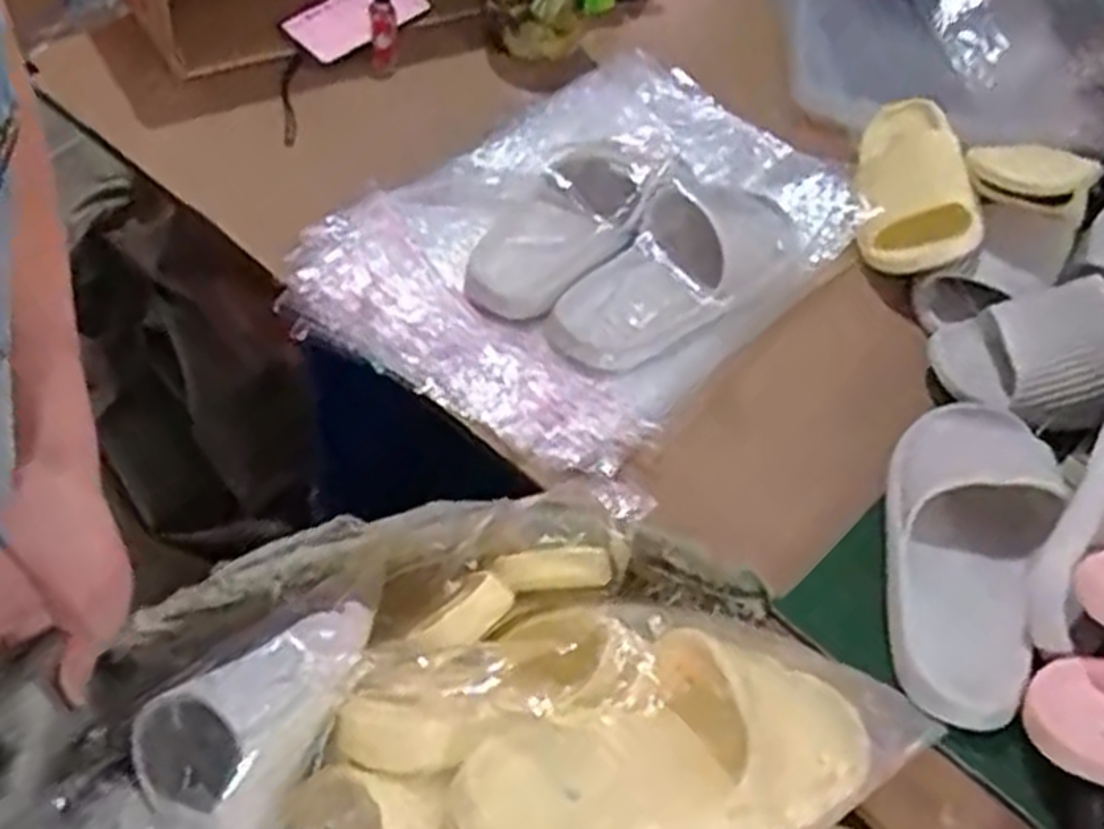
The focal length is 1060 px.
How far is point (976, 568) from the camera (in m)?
0.706
